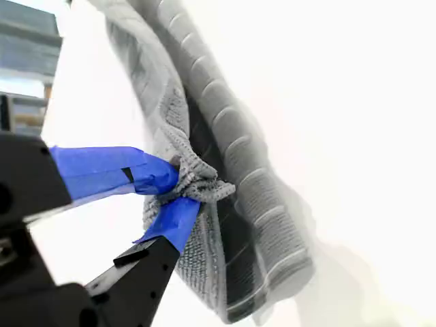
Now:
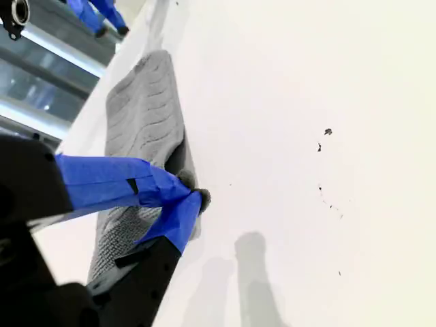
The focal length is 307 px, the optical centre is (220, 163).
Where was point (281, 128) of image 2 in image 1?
out of view
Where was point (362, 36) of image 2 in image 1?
out of view
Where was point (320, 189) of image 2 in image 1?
out of view
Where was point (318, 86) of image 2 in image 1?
out of view
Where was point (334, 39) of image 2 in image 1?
out of view
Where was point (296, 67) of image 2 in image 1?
out of view
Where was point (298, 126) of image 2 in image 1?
out of view
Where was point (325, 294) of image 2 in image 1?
out of view
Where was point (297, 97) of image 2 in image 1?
out of view
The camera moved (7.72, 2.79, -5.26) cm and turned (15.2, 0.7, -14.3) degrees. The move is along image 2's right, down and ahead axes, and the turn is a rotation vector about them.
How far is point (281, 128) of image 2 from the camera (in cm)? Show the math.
In image 1: out of view, so can't triangulate
Depth ≈ 16.7 cm
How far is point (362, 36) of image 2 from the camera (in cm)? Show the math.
In image 1: out of view, so can't triangulate
Depth ≈ 14.9 cm
